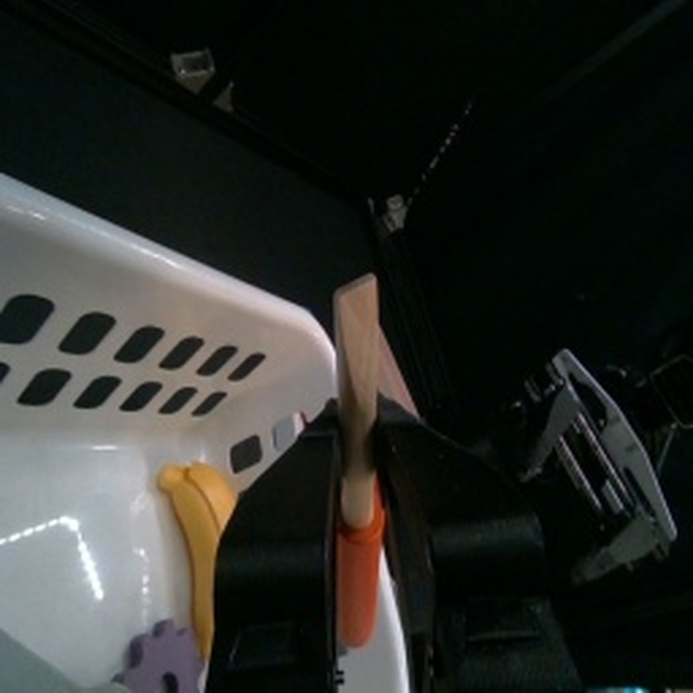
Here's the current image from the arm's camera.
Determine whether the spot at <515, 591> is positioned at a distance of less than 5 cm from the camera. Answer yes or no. no
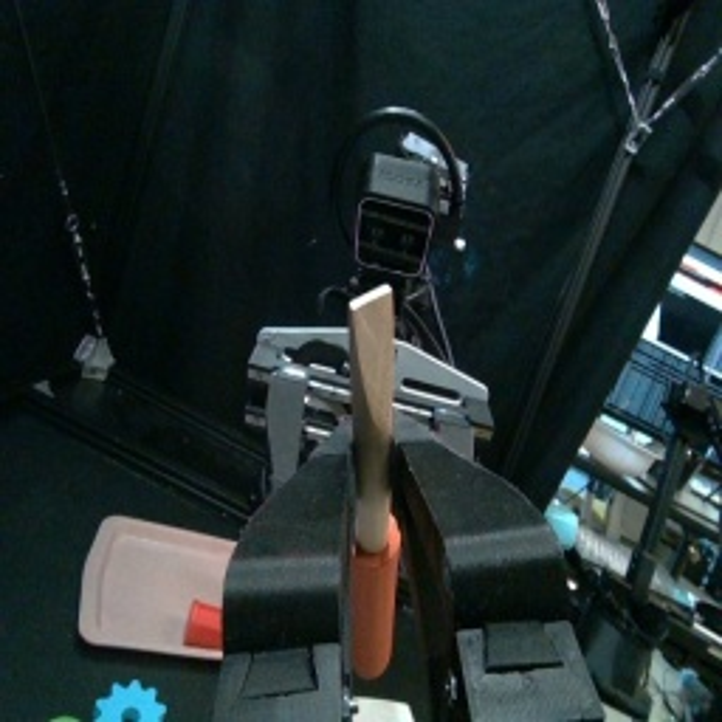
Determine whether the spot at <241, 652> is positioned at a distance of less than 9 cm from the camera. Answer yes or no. yes
